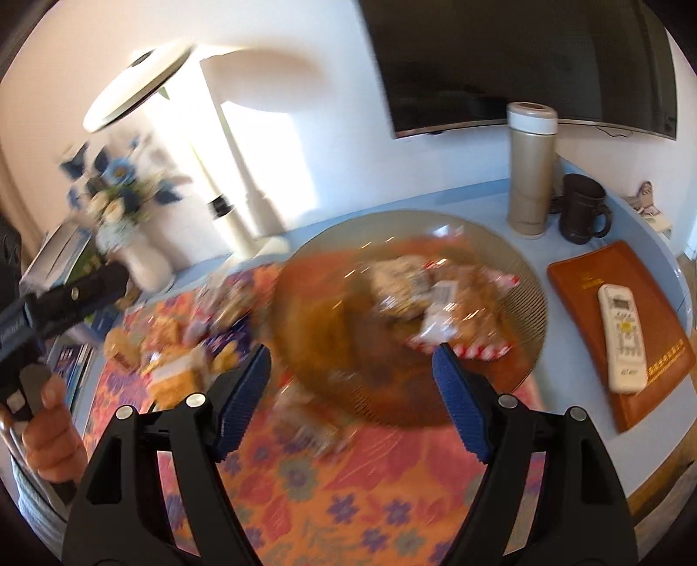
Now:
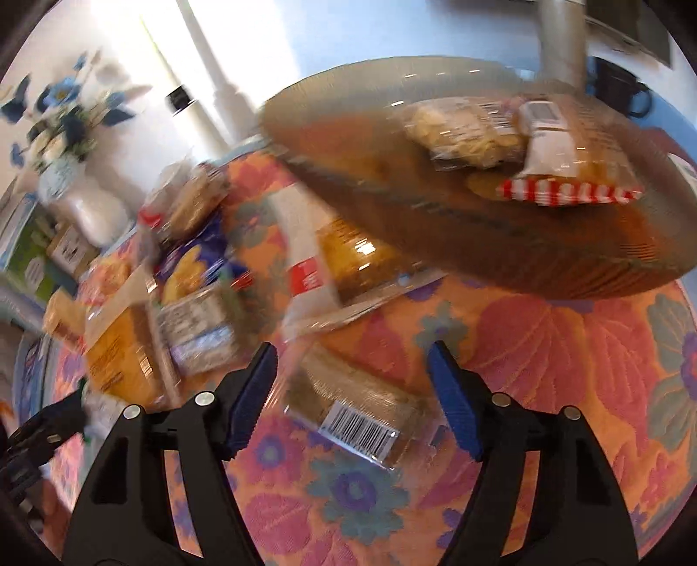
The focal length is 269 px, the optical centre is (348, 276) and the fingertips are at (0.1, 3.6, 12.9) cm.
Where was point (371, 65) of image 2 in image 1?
[354, 222]
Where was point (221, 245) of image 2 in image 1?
[248, 341]
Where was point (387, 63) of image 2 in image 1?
[366, 219]
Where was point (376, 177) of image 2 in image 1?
[340, 315]
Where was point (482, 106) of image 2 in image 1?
[411, 277]
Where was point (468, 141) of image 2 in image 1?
[398, 302]
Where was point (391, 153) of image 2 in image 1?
[353, 297]
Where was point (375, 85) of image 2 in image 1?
[354, 240]
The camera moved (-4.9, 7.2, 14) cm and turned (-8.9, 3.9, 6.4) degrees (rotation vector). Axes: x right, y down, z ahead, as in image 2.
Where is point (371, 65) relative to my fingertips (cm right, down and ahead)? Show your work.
In image 1: (354, 222)
Lens distortion: too large to triangulate
Depth ≈ 18.7 cm
Right of the camera ≈ 2.1 cm
Down from the camera ≈ -19.0 cm
From the fingertips = (right, down, depth) − fingertips = (2.1, -19.0, 18.7) − (0.1, 3.6, 12.9) = (2.0, -22.6, 5.8) cm
Would closing now pinch that exact spot? no
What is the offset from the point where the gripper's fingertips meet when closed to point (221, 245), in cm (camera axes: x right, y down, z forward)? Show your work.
In image 1: (248, 341)
Lens distortion: too large to triangulate
Depth ≈ 18.1 cm
Right of the camera ≈ -9.3 cm
Down from the camera ≈ -2.3 cm
From the fingertips = (right, down, depth) − fingertips = (-9.3, -2.3, 18.1) − (0.1, 3.6, 12.9) = (-9.4, -5.9, 5.2) cm
Would closing now pinch that exact spot? no
